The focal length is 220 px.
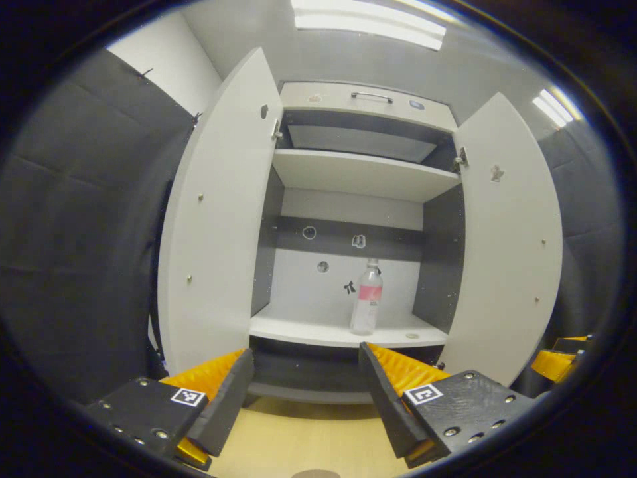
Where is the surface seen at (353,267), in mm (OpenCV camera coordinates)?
(112, 100, 655)

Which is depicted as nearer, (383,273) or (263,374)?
(263,374)

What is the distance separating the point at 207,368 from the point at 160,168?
104.2cm

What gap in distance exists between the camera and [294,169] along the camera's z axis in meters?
0.524

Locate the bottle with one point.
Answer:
[366,297]

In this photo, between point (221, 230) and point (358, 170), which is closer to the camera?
point (221, 230)

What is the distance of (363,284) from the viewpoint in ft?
1.444

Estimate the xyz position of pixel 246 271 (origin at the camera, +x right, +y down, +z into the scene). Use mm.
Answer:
(-124, 64, 349)

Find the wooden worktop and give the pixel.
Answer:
[298, 438]

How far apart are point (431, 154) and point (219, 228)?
2.157 feet

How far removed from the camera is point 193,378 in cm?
7.9

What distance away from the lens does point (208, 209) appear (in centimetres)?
21.0

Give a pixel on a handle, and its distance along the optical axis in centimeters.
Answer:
(371,96), 42.9 centimeters

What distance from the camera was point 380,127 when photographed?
1.590 feet

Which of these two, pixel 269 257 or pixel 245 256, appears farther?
pixel 269 257

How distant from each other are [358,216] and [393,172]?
0.737 ft

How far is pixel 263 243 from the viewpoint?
0.505 metres

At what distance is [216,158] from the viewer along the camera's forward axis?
0.207 metres

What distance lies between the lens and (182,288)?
17.0 centimetres

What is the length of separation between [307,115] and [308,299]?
608 millimetres

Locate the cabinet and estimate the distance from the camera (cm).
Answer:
(361,219), 67.1 cm
